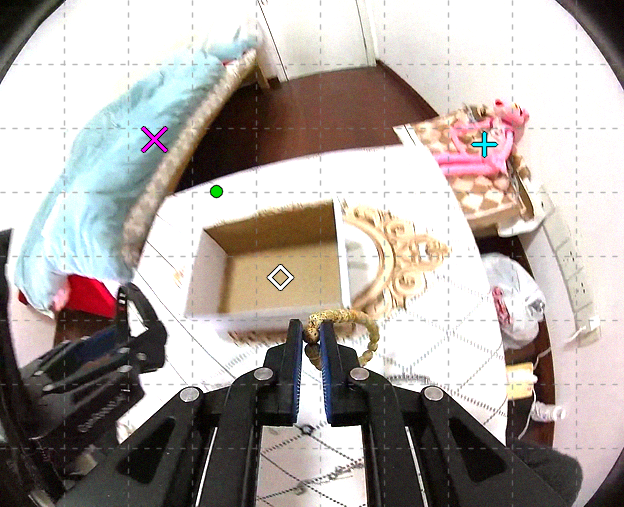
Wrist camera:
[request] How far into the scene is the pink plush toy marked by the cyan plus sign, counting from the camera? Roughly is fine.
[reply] It's roughly 21 inches from the lens.
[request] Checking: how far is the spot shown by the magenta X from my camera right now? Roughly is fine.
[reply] 21 inches or so.
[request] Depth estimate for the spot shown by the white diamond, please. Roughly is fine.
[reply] Its depth is about 12 inches.
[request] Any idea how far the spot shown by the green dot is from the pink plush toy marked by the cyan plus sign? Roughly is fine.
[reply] About 30 inches apart.
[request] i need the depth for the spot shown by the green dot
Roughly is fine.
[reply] 17 inches or so.
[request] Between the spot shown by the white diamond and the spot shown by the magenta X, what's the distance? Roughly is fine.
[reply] ~24 inches
